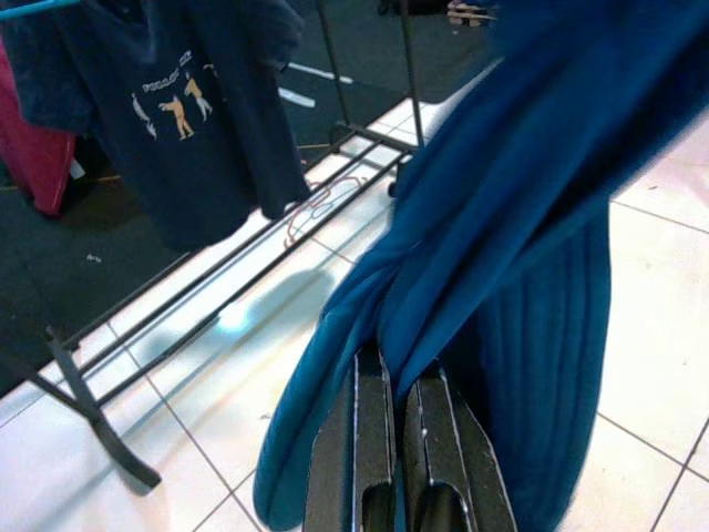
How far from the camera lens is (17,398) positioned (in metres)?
1.121

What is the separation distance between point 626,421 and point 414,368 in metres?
0.949

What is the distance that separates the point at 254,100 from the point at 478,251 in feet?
2.446

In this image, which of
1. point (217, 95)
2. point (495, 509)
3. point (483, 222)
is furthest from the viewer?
point (217, 95)

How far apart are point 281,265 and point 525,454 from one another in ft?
3.821

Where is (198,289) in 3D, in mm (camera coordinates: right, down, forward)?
(-440, 69, 1247)

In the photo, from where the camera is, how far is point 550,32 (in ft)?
0.249

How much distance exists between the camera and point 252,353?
1.070m

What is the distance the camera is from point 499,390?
0.104 meters

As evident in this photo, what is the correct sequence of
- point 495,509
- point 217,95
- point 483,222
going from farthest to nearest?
1. point 217,95
2. point 483,222
3. point 495,509

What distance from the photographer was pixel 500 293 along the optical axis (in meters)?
0.090

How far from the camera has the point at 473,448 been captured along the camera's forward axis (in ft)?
0.237

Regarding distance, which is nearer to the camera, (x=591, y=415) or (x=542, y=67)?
(x=542, y=67)

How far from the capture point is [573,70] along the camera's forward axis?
2.98 inches

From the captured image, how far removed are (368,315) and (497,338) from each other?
28mm

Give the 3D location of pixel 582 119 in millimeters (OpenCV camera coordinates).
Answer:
(39, -25, 76)

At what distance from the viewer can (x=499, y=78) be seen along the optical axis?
0.269 ft

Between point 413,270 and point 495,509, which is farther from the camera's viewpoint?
point 413,270

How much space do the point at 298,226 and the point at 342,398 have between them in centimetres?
126.4

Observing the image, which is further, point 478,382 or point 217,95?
point 217,95

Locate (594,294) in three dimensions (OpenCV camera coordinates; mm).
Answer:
(48, 6, 90)

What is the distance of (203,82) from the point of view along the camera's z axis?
2.381ft

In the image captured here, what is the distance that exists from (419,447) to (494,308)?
0.033m
